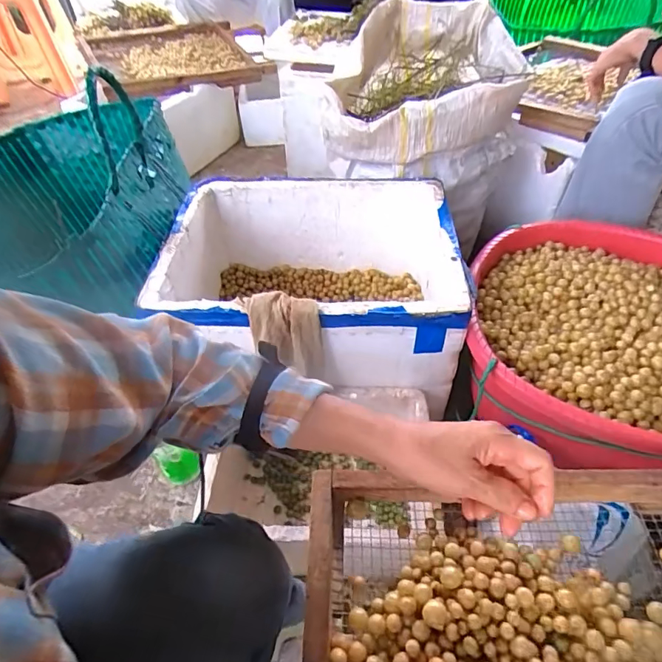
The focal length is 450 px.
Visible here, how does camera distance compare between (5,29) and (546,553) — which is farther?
(5,29)

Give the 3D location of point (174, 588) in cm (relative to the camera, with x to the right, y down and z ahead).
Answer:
(-10.9, 17.9, 31.6)

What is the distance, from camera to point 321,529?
0.436 metres

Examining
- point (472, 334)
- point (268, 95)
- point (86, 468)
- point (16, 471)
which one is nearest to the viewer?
point (16, 471)

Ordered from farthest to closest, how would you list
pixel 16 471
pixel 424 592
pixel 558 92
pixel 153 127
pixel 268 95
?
pixel 268 95, pixel 558 92, pixel 153 127, pixel 424 592, pixel 16 471

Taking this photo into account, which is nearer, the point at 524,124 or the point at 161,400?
the point at 161,400

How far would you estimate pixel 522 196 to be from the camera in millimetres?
963

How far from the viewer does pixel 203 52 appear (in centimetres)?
172.9

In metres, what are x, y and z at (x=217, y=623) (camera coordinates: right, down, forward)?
(-0.077, 0.198, 0.309)

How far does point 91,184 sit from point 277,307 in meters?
0.809

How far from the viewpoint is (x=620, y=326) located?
0.685m

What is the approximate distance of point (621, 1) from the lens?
1.432m

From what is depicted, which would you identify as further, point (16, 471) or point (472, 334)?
point (472, 334)

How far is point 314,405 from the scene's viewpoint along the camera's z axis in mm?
355

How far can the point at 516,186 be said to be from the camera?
0.956 meters

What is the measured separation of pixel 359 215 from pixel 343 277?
152mm

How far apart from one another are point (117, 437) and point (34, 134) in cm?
111.3

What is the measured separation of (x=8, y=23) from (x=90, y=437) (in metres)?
2.667

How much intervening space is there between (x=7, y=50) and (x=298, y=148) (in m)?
1.604

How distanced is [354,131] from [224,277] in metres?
0.416

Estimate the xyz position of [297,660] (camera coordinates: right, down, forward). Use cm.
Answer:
(-3.0, 29.1, 40.2)

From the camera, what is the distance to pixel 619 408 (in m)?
0.612

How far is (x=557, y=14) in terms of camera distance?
165.1 cm
